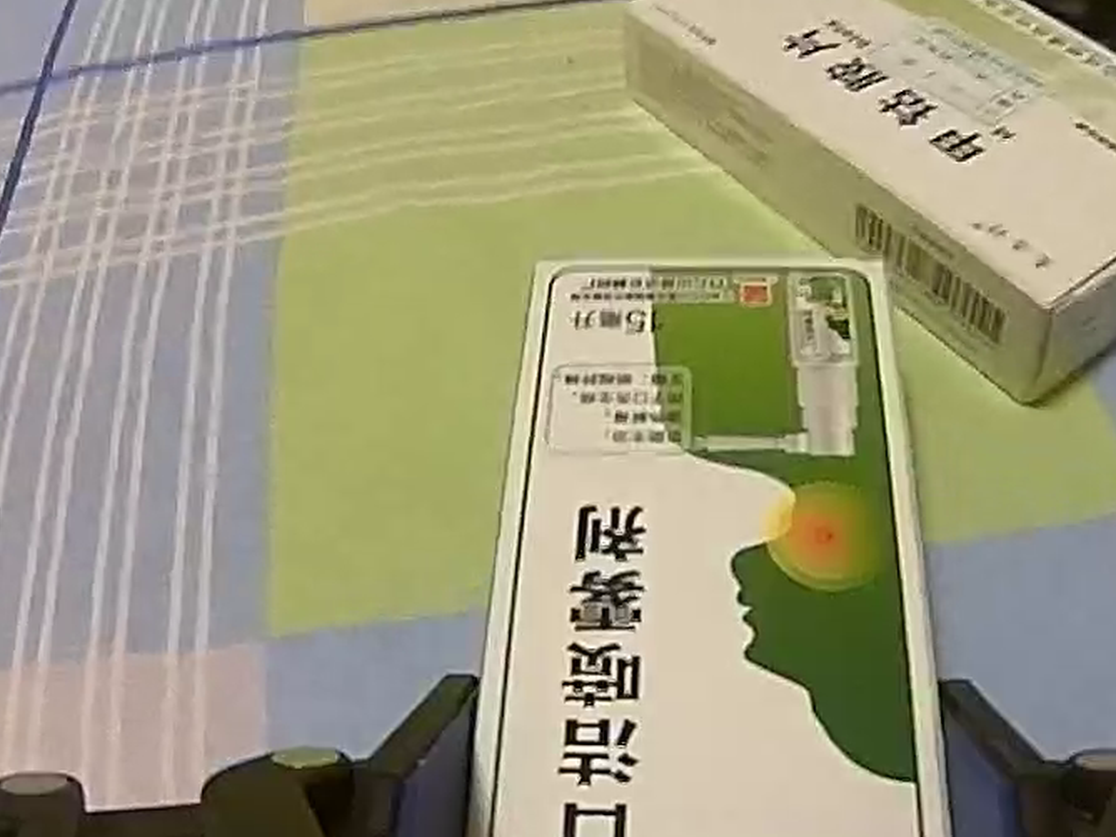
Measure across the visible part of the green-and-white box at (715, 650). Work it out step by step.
Actual span ≈ 5.3 cm
Edges: (486, 650), (930, 650)
Span in the image = 930 - 486 = 444 px
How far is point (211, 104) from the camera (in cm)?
27.4
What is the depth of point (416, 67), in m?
0.281
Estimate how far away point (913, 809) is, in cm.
13.1
